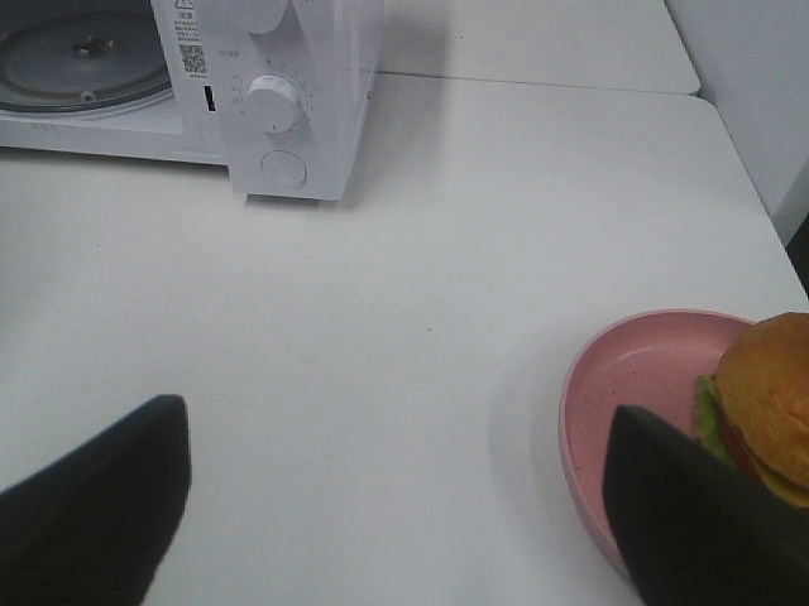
Should the end effector go left or right so it's aligned with the burger at pixel 769,402? Answer: right
Tell the distance of the fingers tips to the pink bowl at pixel 633,397. [cm] A rough figure will do. Answer: 31
How far must you still advance to be level with the burger at pixel 769,402 (cm)? A rough figure will do. Answer: 16
